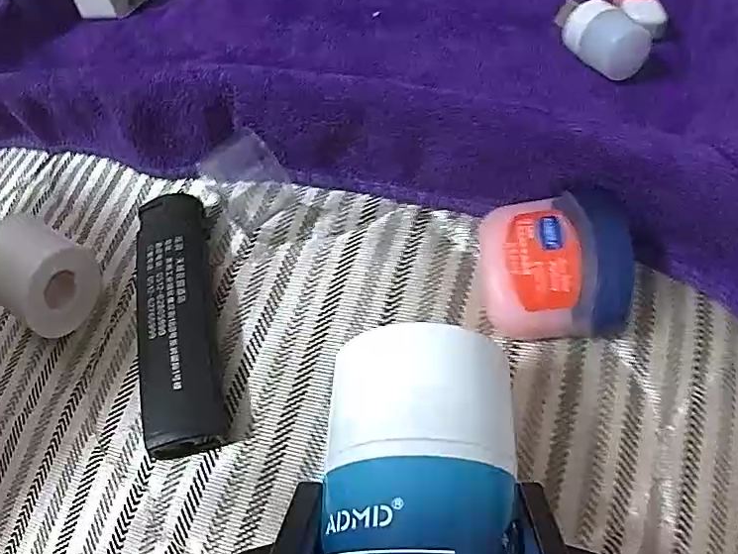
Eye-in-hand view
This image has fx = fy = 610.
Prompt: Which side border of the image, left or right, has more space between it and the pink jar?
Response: left

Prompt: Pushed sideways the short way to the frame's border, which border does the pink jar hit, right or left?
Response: right

